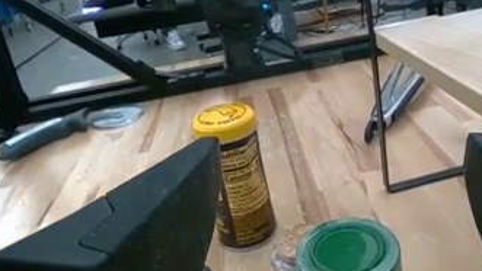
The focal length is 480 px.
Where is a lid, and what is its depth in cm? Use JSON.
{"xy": [350, 268], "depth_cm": 19.0}
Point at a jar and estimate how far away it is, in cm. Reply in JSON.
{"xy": [281, 264], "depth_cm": 28.0}
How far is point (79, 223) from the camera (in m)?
0.07
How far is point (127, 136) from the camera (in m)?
0.62
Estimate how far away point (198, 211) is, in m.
0.09
